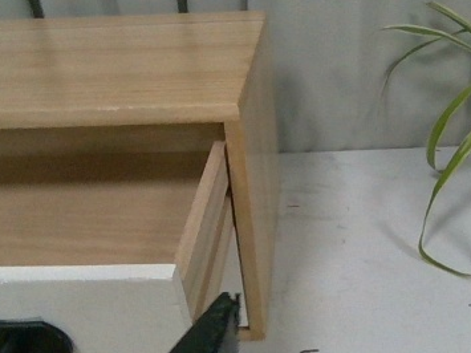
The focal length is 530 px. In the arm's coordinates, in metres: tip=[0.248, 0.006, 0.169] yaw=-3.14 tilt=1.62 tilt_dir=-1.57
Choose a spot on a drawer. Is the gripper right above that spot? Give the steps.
Drawer: pixel (32, 299)
Where the gripper would land: below the picture
Error right in the picture ≈ -0.128 m
Error up in the picture ≈ 0.095 m
Picture right, in the arm's axes = (cos(yaw), sin(yaw)) = (cos(-3.14), sin(-3.14)) = (-1.000, -0.002)
Picture up, in the arm's axes = (-sin(yaw), cos(yaw)) = (0.002, -1.000)
Move = error right × picture right + error up × picture up = -0.128 × (-1.000, -0.002) + 0.095 × (0.002, -1.000) = (0.128, -0.095) m
Target = tip + move = (0.248, 0.006) + (0.128, -0.095) = (0.376, -0.089) m
Distance to move = √(0.128² + (-0.095)²) = 0.159 m
Lined up (within 0.02 m)? 0.159 ≥ 0.02, so no
